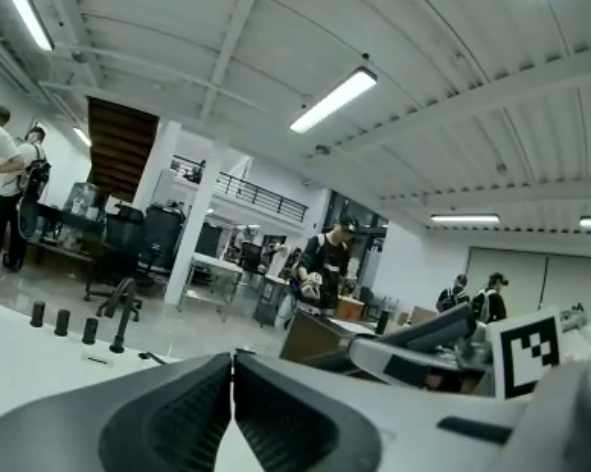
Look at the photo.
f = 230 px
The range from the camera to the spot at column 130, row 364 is 1.9 ft.
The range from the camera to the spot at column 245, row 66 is 7.0 ft.
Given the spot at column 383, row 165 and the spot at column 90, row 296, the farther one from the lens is the spot at column 383, row 165.
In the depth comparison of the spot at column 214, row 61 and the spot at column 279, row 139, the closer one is the spot at column 214, row 61.
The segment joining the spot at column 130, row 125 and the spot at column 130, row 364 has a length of 13.7 ft.
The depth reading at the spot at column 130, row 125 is 10.2 ft.
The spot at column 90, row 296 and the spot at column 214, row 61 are 10.0 ft apart.
